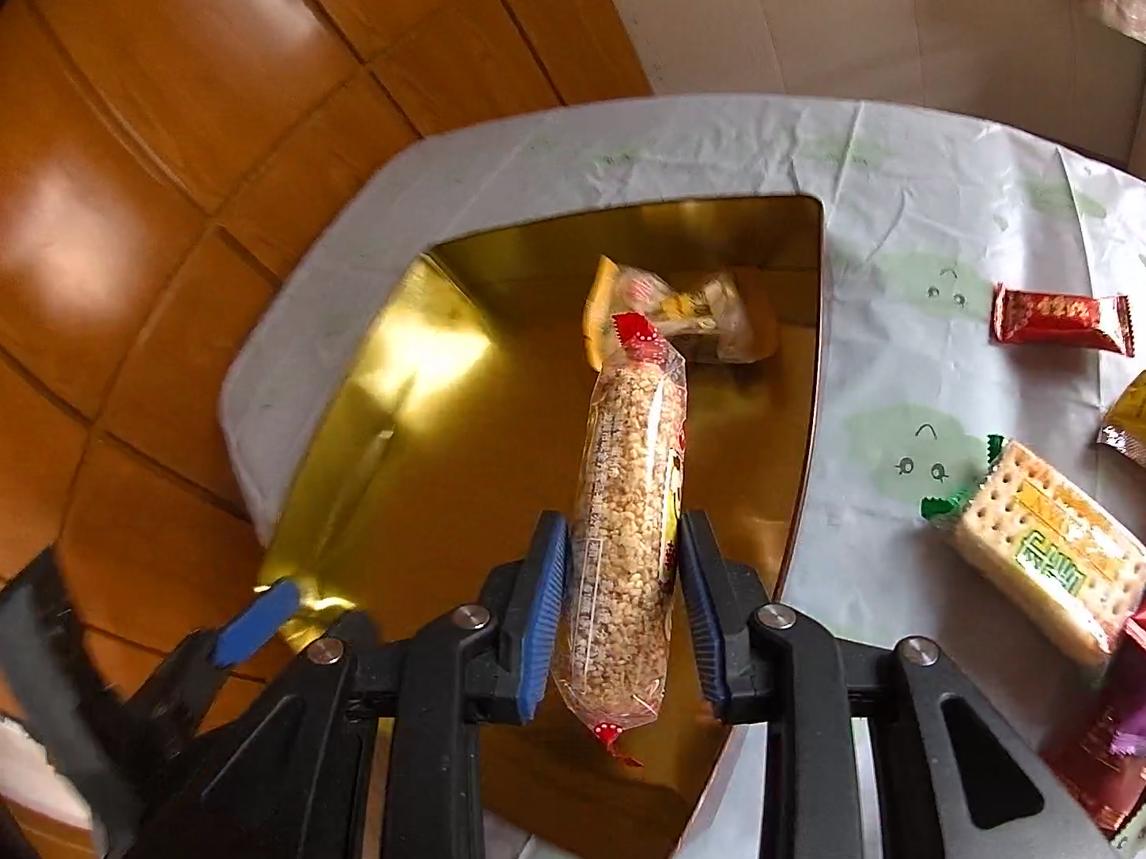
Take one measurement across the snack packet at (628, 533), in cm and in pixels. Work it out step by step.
Real size ≈ 2.4 cm
Edges: (572, 526), (674, 540)
Size in pixels = √((674 - 572)² + (540 - 526)²) = 103 px
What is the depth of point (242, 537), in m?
0.656
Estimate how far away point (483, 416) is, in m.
0.283
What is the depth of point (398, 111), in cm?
73.5
